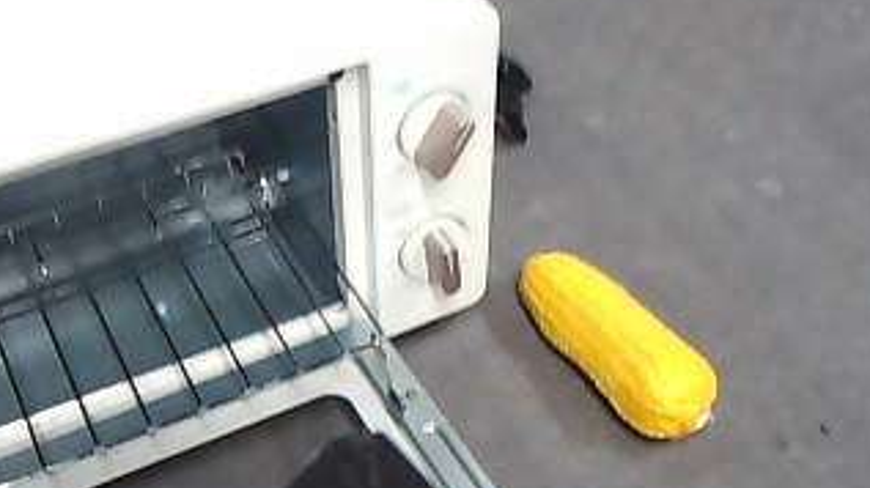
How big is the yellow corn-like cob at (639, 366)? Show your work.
Physical span ≈ 12.7 cm
Opposite edges: (525, 266), (704, 424)
Apparent span = sqrt((704 - 525)^2 + (424 - 266)^2) = 239 px
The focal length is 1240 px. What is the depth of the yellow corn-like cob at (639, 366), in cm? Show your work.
Distance = focal length * physical span / apparent span = 1240 * 12.7 / 239 = 65.9 cm
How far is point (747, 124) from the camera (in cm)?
78.7
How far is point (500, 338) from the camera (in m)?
0.664
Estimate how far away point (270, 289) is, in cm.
64.0
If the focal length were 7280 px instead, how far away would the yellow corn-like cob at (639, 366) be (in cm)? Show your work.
Distance = focal length * physical span / apparent span = 7280 * 12.7 / 239 = 386.8 cm
